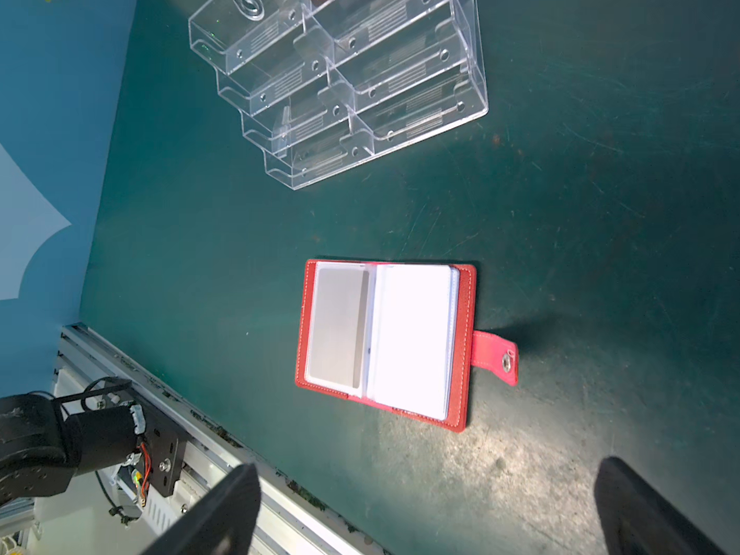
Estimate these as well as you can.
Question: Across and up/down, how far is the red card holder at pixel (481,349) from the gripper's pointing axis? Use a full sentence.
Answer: The gripper should go 45 millimetres to the right and 47 millimetres down.

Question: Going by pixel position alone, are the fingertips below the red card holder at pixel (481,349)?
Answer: Yes.

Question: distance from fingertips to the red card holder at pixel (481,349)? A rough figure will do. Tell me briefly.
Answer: 147 millimetres from the fingertips.

